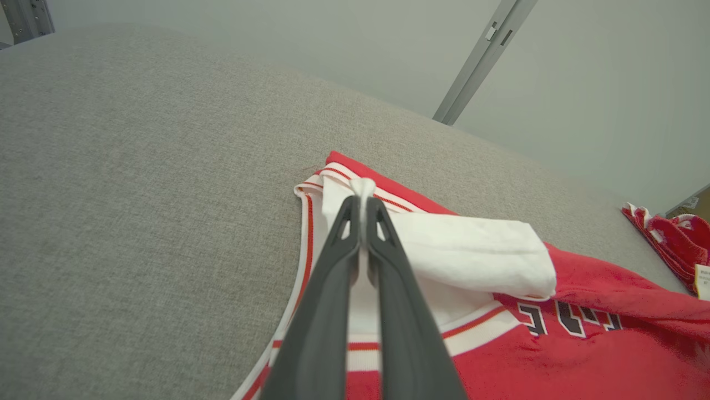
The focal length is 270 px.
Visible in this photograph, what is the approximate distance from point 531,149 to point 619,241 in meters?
0.509

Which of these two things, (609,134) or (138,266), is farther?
(609,134)

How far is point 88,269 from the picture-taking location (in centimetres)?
12.8

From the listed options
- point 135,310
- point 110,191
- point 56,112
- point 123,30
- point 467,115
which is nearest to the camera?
point 135,310

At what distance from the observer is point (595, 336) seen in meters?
0.198

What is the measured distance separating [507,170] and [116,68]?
44.4 centimetres

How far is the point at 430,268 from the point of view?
0.401 ft

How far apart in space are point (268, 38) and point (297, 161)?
500 mm

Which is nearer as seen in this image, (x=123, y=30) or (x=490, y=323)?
(x=490, y=323)

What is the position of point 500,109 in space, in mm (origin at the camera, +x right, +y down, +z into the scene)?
(377, -207, 695)

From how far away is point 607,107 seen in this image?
0.680 metres

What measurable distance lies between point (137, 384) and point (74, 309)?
0.047 m

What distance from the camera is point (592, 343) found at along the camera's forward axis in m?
0.191

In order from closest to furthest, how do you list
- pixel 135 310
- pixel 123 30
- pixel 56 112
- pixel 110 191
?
pixel 135 310 < pixel 110 191 < pixel 56 112 < pixel 123 30

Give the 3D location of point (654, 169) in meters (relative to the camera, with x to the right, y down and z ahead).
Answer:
(0.932, -0.061, 0.797)

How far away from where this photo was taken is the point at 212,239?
15.9 cm

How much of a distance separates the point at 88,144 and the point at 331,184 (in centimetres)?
16.7

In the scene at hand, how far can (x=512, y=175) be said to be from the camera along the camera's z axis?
349mm

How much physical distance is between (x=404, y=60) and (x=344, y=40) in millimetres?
142

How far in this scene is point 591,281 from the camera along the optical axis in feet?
0.685

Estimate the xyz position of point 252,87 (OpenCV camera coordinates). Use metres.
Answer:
(-0.109, -0.108, 0.287)

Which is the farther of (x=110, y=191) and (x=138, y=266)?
(x=110, y=191)

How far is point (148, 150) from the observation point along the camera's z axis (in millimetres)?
186
